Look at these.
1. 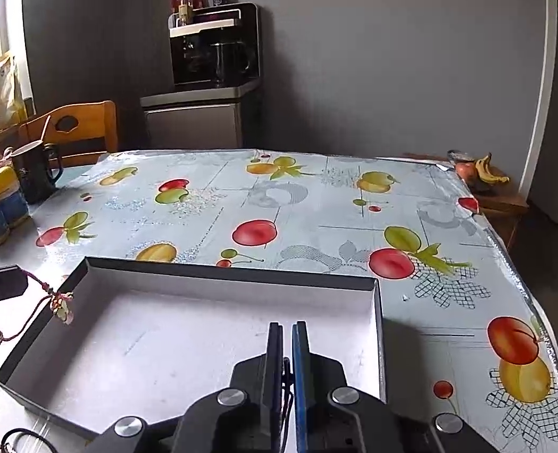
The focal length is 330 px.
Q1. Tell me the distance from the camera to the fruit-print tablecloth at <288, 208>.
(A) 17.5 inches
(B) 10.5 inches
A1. A

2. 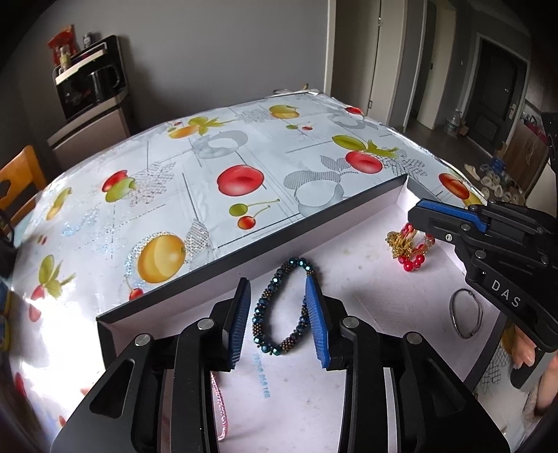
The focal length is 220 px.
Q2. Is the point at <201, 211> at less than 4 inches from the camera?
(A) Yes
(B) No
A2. B

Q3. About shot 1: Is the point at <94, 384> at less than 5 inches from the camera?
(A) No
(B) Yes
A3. A

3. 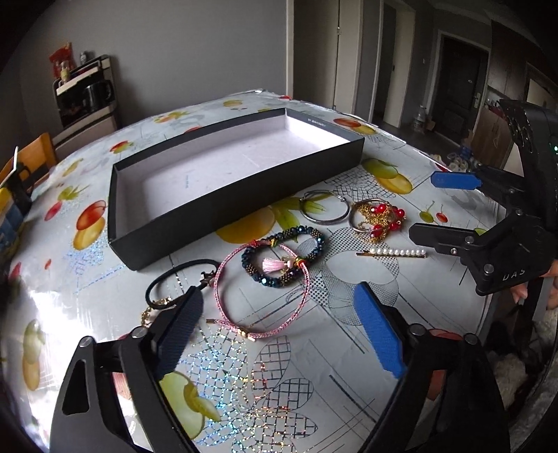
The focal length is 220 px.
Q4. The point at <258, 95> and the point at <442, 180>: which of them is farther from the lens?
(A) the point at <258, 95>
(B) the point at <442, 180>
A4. A

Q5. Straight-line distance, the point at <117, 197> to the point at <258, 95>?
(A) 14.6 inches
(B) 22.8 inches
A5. B

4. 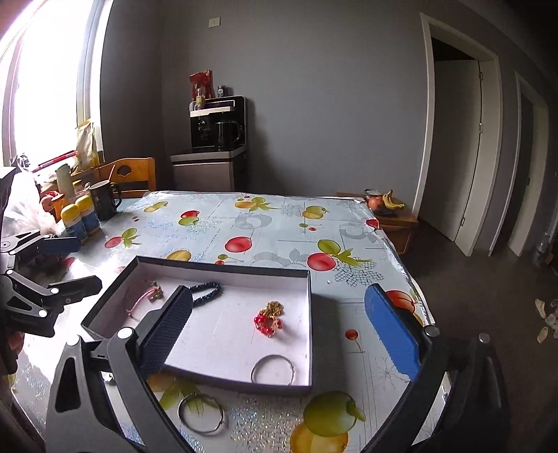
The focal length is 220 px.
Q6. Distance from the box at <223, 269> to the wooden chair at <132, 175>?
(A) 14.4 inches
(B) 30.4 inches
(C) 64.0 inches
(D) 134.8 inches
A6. B

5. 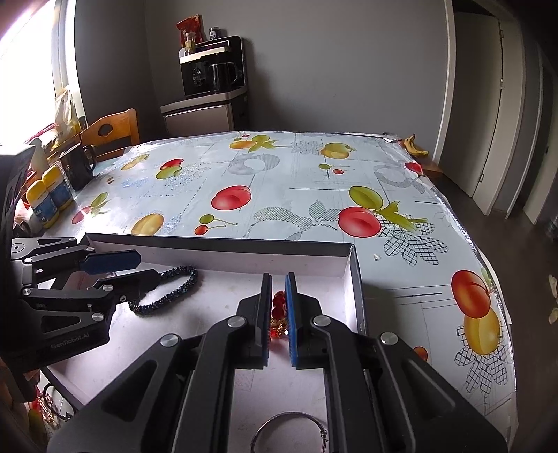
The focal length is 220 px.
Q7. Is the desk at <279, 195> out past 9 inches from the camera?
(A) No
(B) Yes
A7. B

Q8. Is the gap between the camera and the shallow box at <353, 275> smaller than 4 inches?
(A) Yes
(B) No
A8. B

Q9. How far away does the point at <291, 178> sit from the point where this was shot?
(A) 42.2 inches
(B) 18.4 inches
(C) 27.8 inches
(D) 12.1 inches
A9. D

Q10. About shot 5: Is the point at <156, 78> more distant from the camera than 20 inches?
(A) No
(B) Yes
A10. B

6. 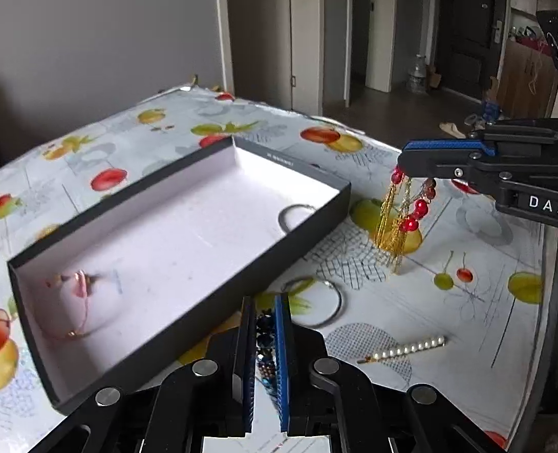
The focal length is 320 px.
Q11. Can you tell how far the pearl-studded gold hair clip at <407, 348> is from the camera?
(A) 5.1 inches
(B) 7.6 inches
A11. B

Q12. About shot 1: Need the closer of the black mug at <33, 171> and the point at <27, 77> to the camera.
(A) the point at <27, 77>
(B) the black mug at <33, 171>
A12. B

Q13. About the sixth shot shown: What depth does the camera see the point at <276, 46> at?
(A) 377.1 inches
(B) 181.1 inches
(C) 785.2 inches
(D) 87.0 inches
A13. D

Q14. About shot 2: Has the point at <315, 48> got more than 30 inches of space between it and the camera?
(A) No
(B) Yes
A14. B

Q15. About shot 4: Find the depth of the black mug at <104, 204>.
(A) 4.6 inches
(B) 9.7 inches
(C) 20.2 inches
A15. C

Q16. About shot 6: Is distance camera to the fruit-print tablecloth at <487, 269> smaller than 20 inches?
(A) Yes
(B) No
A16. A

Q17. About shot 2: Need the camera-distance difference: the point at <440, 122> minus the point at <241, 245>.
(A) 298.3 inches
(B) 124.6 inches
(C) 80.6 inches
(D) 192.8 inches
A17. C

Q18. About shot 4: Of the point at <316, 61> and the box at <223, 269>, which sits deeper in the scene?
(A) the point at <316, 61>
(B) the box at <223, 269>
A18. A

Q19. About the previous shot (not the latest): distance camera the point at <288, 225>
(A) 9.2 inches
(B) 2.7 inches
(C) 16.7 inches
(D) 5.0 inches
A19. A

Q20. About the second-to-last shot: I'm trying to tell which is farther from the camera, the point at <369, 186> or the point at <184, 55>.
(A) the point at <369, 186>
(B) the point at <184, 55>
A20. B

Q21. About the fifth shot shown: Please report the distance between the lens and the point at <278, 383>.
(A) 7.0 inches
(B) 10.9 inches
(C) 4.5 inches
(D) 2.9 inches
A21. C

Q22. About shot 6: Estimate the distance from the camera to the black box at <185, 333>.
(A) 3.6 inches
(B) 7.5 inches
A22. B

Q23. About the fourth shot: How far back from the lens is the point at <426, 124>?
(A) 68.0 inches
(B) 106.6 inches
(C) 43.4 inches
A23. C

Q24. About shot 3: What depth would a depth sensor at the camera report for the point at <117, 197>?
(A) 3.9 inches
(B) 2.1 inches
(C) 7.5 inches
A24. C

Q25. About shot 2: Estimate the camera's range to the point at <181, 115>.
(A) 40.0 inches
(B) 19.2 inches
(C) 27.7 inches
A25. A

